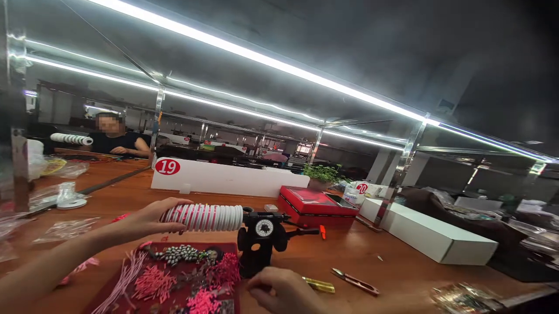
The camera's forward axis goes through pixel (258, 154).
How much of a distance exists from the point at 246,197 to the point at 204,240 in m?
0.371

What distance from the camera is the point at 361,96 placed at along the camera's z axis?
453mm

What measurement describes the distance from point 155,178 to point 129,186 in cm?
16.0

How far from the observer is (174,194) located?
0.666 m

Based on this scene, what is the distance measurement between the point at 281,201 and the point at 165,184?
60.5cm

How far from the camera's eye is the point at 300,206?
58.2 cm

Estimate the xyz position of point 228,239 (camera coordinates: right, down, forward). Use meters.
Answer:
(-0.092, 0.341, 0.423)

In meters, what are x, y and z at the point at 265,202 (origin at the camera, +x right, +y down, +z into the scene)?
(0.034, 0.331, 0.742)

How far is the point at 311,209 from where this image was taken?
1.886ft

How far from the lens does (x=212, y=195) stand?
0.724 metres

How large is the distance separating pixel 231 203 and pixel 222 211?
0.392 meters

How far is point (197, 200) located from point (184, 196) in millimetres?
83

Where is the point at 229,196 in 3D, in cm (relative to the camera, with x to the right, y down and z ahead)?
(-16.2, 29.5, 76.4)

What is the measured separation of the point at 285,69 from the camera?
378 millimetres

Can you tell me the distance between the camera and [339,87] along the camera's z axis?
426 mm

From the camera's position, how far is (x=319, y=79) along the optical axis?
15.88 inches

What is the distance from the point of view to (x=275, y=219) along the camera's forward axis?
370mm
